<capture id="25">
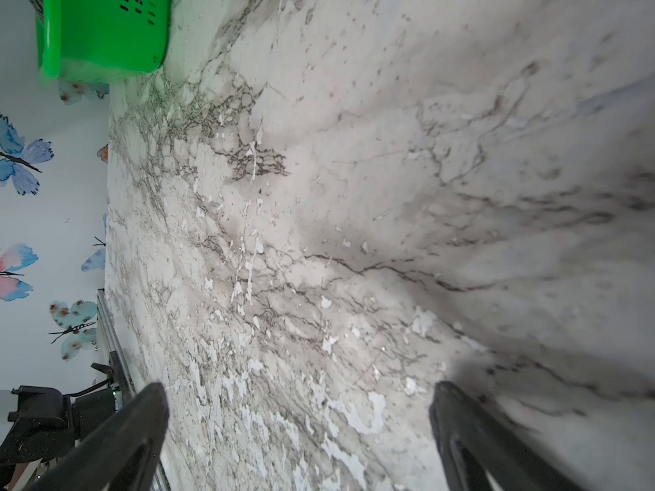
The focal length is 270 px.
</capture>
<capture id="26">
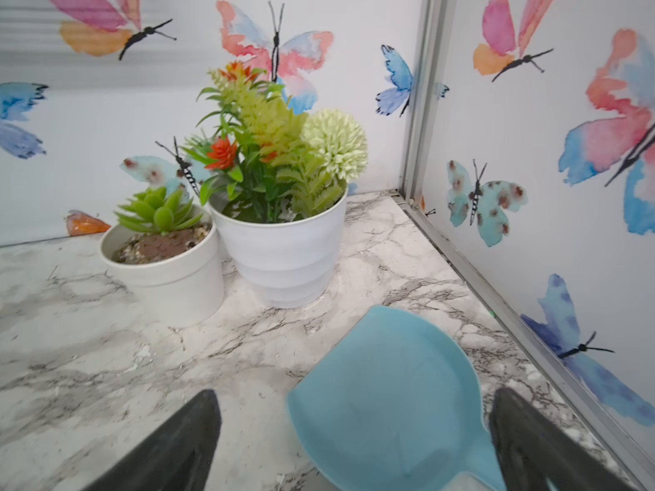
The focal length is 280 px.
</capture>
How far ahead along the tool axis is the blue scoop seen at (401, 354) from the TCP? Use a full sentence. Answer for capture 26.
The approach-axis offset between the TCP and the blue scoop seen at (401, 354) is 0.128 meters.
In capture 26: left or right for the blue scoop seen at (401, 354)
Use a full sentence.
Horizontally, the blue scoop seen at (401, 354) is offset from the gripper to the right.
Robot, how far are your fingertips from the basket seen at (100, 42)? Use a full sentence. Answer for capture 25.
From the end effector fingertips to the basket seen at (100, 42) it is 0.318 meters.
